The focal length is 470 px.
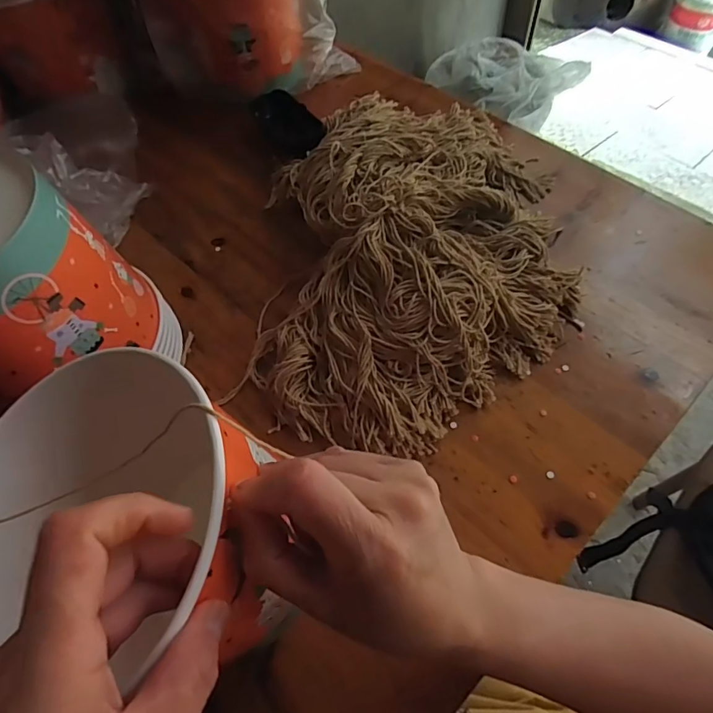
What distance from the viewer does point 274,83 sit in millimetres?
570

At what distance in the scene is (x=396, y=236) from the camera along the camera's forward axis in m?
0.38

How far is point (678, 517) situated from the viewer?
580 millimetres

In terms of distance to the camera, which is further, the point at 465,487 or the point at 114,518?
the point at 465,487

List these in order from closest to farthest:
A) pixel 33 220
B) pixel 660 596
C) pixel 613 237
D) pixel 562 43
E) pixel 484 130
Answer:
pixel 33 220 < pixel 613 237 < pixel 484 130 < pixel 660 596 < pixel 562 43

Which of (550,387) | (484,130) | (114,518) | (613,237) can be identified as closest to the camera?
(114,518)

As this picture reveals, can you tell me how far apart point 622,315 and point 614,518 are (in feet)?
2.44

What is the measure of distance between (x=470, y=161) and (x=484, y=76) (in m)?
0.71

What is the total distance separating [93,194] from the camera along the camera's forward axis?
1.426 feet

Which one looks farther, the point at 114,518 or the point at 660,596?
the point at 660,596

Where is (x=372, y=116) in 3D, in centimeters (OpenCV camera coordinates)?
(1.5, -23.3, 45.4)

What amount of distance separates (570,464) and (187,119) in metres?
0.56

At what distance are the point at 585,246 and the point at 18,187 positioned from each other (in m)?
0.45

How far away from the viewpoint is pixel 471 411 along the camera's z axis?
370 mm

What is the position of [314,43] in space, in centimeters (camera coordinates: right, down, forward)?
(-5.0, -37.6, 56.3)

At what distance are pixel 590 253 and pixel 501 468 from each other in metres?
0.23

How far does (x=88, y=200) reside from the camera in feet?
1.41

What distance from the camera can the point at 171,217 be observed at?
493mm

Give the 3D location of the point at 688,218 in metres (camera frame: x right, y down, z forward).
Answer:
(0.316, -0.131, 0.446)

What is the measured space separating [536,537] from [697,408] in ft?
3.28

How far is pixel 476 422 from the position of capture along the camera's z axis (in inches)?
14.45

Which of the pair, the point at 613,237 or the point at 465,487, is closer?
the point at 465,487

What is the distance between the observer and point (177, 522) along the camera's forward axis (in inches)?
6.79
